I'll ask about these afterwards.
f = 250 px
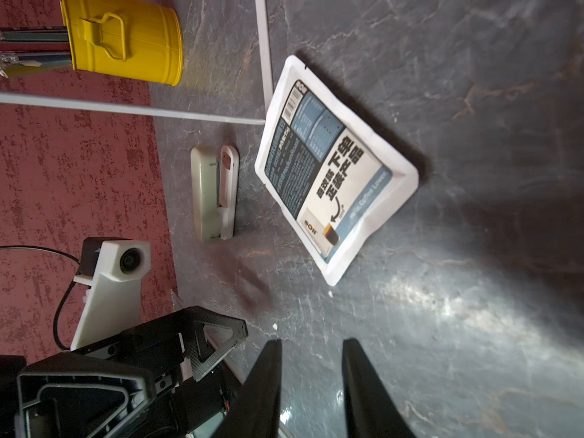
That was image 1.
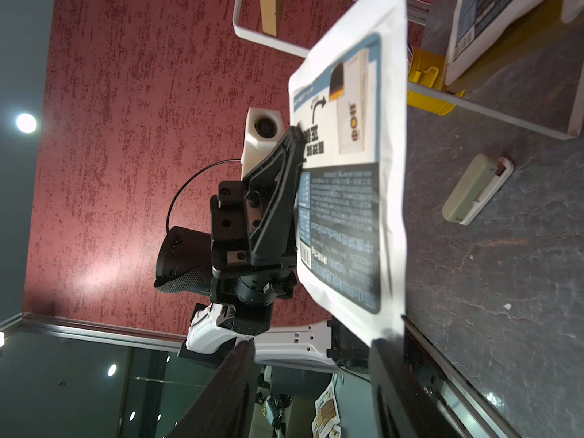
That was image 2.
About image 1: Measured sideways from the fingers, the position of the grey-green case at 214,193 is 100mm left.
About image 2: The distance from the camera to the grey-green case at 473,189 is 343mm.
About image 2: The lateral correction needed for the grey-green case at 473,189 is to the right.
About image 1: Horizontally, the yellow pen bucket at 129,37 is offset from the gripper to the left.
